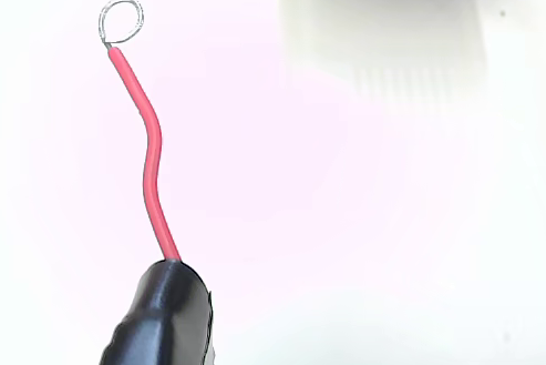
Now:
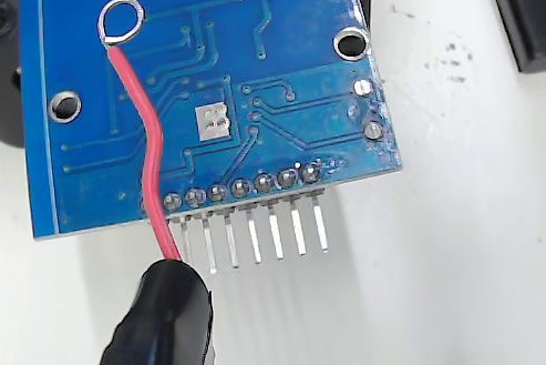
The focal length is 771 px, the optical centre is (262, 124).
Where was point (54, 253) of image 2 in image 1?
[259, 29]
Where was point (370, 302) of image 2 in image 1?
[498, 92]
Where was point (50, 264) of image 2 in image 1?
[253, 36]
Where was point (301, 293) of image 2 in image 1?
[449, 78]
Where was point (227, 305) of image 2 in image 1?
[394, 78]
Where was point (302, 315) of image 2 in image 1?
[449, 92]
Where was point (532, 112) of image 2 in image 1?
out of view
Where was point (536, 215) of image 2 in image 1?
out of view
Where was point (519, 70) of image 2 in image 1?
out of view
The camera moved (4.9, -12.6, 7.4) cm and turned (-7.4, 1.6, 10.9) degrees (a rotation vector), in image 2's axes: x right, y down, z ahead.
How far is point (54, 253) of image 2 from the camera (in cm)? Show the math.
Same point in image 1: (259, 29)
Lens distortion: too large to triangulate
Estimated depth ≈ 25.1 cm
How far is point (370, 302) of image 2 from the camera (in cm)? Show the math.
Same point in image 1: (498, 92)
Lens distortion: too large to triangulate
Estimated depth ≈ 23.1 cm
